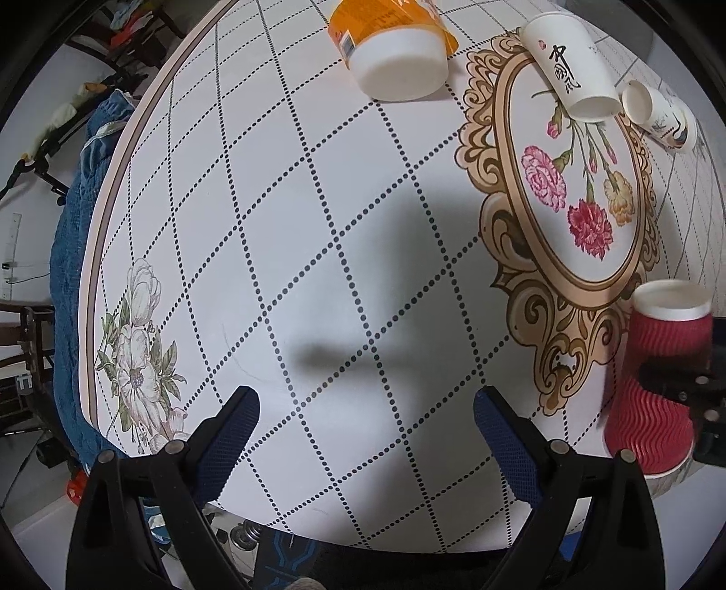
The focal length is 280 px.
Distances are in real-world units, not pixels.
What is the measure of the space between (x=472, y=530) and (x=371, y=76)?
0.371 metres

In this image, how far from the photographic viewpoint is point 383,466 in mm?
193

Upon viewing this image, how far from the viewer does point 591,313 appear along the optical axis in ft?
0.568

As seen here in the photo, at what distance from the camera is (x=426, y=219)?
18.5 centimetres

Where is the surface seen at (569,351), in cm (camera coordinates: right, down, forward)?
(16.2, 3.3, 17.8)

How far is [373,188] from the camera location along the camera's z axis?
187 mm

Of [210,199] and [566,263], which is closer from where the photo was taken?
[566,263]

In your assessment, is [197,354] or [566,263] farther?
[197,354]

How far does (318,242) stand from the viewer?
0.191 metres

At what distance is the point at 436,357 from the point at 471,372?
0.029 metres

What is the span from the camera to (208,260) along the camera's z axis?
7.76 inches

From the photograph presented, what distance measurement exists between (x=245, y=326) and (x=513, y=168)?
0.240 metres

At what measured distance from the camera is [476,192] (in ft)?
0.593

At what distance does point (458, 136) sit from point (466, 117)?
2.2 centimetres

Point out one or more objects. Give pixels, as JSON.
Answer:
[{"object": "small printed cup", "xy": [658, 116]}]

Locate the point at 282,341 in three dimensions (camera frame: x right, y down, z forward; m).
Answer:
(-0.060, 0.023, 0.195)

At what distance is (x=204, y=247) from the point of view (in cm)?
19.7
